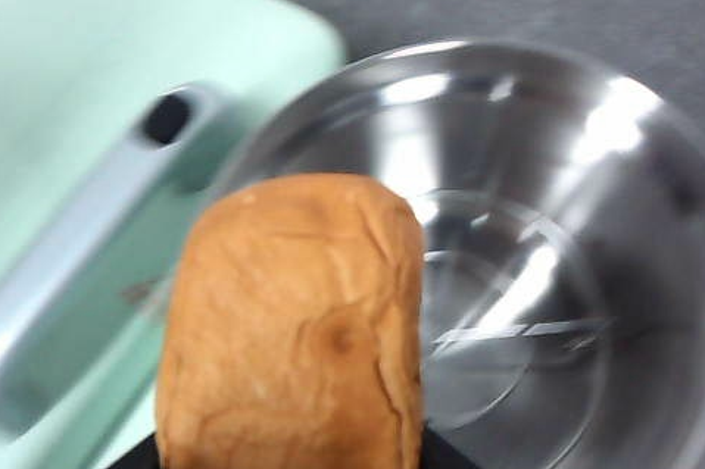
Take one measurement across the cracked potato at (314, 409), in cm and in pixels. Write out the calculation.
Physical size ≈ 4.2 cm
Edges: (155, 408), (421, 410)
Apparent size = √((421 − 155)² + (410 − 408)²) = 266 px
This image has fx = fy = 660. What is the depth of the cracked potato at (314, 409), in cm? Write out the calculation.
Depth = focal length × physical size ÷ apparent size = 660 × 4.2 ÷ 266 = 10.4 cm
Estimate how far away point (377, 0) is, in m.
0.384
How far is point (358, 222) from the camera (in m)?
0.105
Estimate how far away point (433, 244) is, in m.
0.236
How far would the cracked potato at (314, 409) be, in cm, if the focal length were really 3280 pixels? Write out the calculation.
Depth = focal length × physical size ÷ apparent size = 3280 × 4.2 ÷ 266 = 51.8 cm
